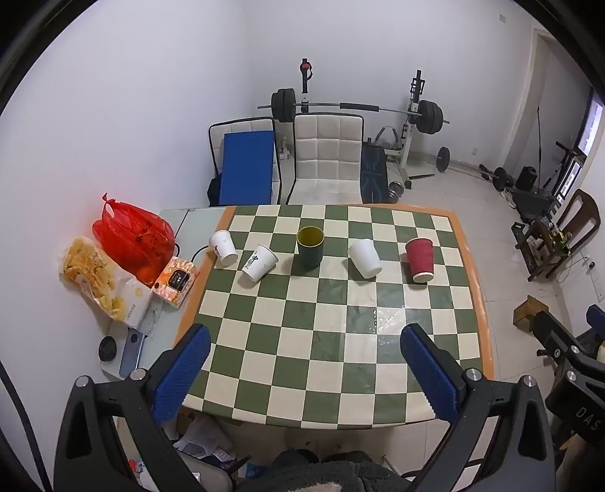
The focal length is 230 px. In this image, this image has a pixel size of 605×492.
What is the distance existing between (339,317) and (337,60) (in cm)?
212.6

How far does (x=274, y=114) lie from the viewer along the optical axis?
166.9cm

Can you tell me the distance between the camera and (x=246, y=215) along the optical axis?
0.78 metres

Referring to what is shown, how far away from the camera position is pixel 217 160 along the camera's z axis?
1.26 metres

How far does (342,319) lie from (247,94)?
193.3 centimetres

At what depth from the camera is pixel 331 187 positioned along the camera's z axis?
131.1 centimetres

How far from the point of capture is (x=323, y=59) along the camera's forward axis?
149.8 cm

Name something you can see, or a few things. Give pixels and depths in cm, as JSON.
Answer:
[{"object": "dark green cup", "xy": [310, 247], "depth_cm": 56.8}, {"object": "plain white cup", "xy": [365, 258], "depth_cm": 58.5}, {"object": "barbell rack", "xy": [359, 106], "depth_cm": 161.3}, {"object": "checkered table", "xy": [340, 360], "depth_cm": 49.5}, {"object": "red bag", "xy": [132, 237], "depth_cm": 53.7}, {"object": "orange box", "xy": [176, 281], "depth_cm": 57.6}]

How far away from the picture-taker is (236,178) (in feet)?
3.88

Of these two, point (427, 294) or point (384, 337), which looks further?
point (427, 294)

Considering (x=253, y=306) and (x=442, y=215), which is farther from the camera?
(x=442, y=215)

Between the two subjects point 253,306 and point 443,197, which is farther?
point 443,197

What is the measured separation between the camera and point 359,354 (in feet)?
1.64

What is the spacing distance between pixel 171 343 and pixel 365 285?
0.55m

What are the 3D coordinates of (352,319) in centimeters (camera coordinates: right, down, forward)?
(11.9, 15.5, 55.1)

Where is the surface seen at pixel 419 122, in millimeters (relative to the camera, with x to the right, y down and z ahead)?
(1010, -1184, 1601)

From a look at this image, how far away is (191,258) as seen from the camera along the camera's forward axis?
68.7 cm

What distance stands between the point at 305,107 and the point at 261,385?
6.612 ft
